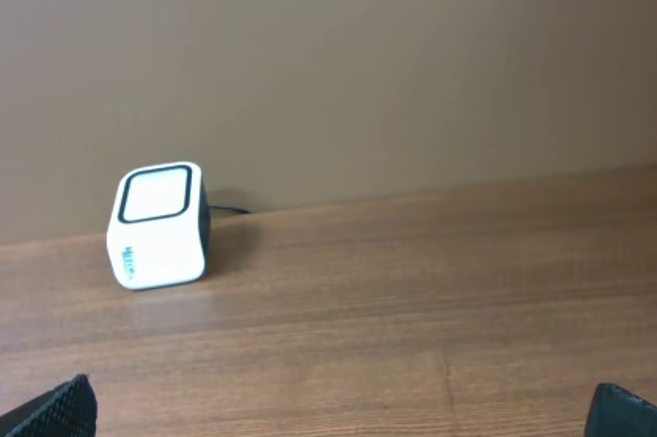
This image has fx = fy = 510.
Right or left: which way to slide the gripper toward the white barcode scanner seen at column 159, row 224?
Left.
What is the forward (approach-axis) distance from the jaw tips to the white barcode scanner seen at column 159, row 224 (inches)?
14.5 in.
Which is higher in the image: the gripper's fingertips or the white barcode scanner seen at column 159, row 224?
The white barcode scanner seen at column 159, row 224.
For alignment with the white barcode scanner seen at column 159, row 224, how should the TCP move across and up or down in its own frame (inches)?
Left by 6.9 in / down by 5.3 in.
